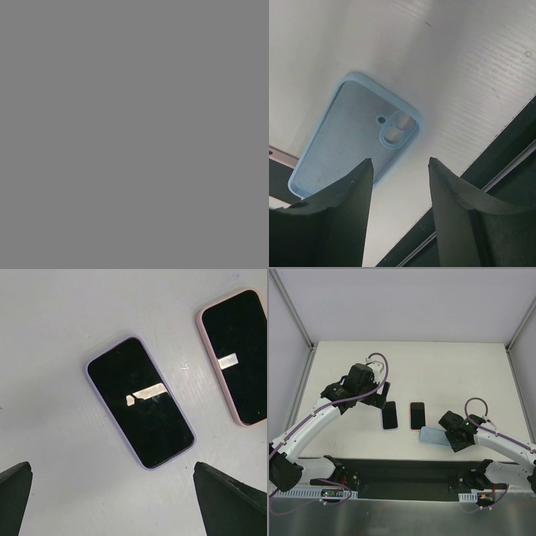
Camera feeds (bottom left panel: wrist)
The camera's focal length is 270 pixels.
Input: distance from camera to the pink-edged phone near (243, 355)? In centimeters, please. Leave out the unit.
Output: 31.4
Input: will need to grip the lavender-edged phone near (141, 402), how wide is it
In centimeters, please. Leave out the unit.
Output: 6.9
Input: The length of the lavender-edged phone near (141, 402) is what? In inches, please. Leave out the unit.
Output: 5.7
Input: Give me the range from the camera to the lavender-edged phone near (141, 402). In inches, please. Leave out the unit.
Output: 12.5
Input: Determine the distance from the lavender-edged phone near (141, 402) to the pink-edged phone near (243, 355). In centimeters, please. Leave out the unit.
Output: 13.0
